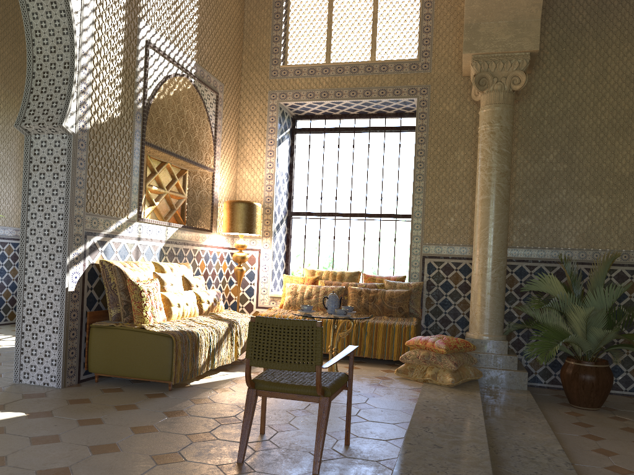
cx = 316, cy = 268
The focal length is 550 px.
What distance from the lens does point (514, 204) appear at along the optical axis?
33.1 feet

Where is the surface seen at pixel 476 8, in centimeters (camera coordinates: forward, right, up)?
(907, 264, 430)

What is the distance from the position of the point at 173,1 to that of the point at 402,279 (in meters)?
6.20

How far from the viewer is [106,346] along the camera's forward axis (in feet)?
22.7

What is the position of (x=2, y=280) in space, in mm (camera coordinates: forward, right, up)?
(12042, -6902, -272)

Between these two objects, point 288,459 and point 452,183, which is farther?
point 452,183

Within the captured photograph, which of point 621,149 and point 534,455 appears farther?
point 621,149

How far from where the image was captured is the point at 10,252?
12.2 meters

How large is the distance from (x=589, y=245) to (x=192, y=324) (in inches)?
276

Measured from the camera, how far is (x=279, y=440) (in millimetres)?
5117

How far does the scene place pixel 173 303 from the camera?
302 inches

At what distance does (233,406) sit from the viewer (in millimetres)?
6229

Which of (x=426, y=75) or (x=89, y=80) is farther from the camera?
(x=426, y=75)

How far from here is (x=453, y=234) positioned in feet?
34.0

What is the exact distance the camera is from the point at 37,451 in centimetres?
451

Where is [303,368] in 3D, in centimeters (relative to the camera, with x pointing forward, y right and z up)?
(439, -11, -80)

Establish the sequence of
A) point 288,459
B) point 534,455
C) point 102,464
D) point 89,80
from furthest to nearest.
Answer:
point 89,80 > point 534,455 > point 288,459 > point 102,464

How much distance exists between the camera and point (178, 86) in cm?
903

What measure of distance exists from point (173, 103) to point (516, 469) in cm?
725

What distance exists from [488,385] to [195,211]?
19.6ft

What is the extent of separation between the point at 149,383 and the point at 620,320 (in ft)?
24.2

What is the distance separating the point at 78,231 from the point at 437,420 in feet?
16.0

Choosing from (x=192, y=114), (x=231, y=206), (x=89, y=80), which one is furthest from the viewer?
(x=231, y=206)
